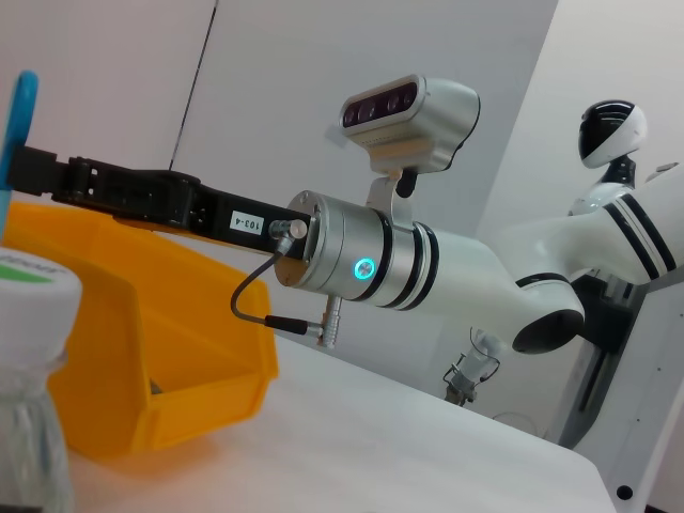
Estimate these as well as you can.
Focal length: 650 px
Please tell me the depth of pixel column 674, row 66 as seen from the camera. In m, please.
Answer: About 2.25 m.
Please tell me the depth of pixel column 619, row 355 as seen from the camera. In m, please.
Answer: About 1.90 m.
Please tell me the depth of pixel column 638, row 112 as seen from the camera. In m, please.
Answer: About 1.91 m.
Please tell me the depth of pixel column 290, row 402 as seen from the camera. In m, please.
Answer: About 0.62 m.
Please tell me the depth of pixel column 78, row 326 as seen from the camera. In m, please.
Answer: About 0.41 m.
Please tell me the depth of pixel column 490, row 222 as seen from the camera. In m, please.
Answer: About 2.41 m.
